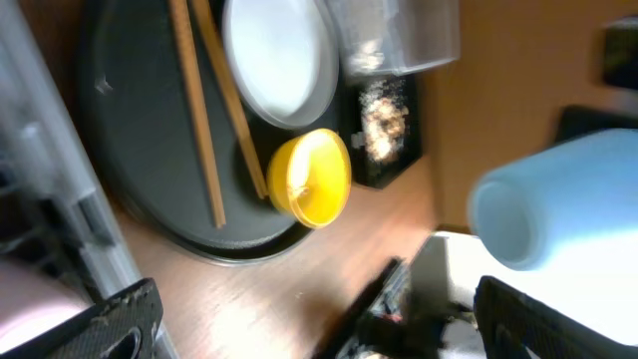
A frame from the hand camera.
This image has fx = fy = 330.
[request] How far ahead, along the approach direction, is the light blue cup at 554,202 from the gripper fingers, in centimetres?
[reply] 5.5
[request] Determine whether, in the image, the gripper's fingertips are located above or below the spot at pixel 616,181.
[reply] below
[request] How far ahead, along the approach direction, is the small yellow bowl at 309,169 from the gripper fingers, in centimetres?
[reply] 32.7
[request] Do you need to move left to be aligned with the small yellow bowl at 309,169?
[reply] yep
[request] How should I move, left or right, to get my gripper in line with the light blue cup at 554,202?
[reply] right
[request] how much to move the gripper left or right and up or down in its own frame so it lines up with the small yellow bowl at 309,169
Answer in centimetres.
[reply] left 1.4; down 10.6
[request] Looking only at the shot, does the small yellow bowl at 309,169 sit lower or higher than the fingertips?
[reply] higher
